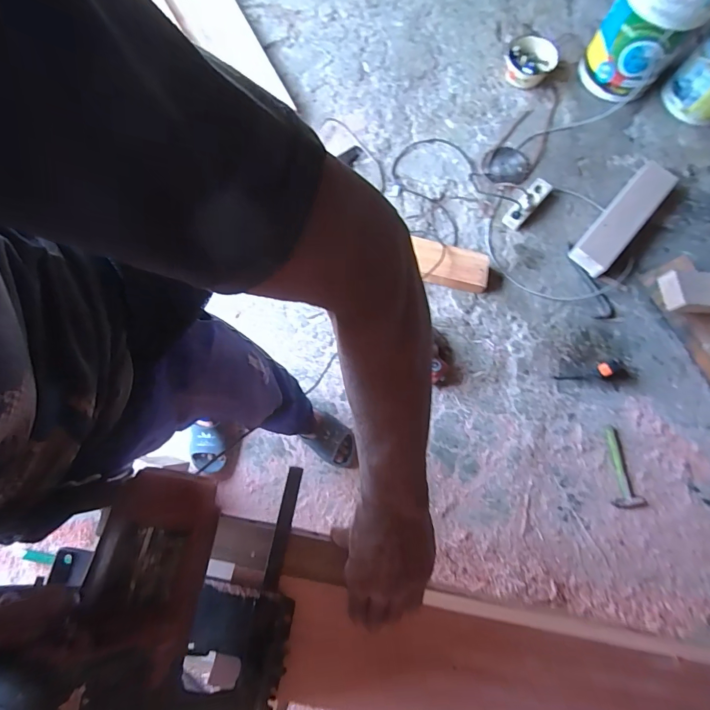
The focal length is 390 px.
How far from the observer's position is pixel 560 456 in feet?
4.000

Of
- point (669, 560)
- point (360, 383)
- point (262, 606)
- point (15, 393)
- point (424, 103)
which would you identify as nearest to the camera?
point (15, 393)

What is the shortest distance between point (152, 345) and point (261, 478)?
0.896 metres

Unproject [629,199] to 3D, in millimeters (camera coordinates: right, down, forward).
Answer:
(991, -563, 1422)

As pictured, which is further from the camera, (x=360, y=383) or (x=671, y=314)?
(x=671, y=314)

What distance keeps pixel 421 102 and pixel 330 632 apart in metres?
1.732

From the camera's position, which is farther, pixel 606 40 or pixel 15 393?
pixel 606 40

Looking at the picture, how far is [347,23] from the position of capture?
1582mm

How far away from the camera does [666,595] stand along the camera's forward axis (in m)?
1.113

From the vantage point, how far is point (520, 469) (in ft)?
3.949

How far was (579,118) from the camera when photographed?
151.0cm

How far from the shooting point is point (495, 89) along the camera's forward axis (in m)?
1.534

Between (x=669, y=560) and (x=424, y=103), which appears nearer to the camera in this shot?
(x=669, y=560)

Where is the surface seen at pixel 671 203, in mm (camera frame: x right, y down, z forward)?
(1139, -545, 1420)

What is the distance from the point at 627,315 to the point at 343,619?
135.7 centimetres

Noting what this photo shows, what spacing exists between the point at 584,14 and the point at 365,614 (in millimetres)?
2355

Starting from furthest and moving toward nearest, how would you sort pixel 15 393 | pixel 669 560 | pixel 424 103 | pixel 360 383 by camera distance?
pixel 424 103 → pixel 669 560 → pixel 360 383 → pixel 15 393

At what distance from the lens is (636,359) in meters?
1.293

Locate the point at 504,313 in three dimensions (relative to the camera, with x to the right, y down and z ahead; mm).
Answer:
(505, -141, 1329)

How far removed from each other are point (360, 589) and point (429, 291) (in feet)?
3.675

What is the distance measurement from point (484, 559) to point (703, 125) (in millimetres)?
1783

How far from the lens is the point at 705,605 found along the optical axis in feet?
3.628

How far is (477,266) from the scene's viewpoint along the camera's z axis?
1297 mm
